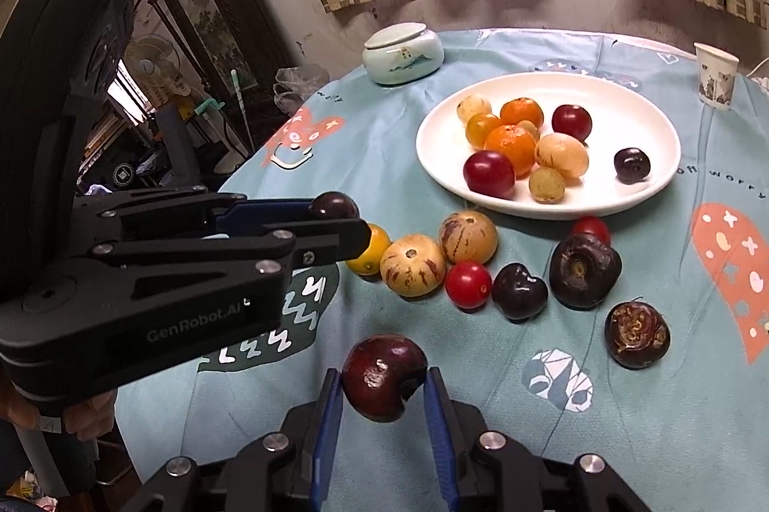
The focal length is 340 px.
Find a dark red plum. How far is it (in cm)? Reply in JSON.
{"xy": [385, 377], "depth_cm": 12.1}
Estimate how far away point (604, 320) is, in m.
0.177
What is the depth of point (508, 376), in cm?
18.4
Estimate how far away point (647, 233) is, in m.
0.190
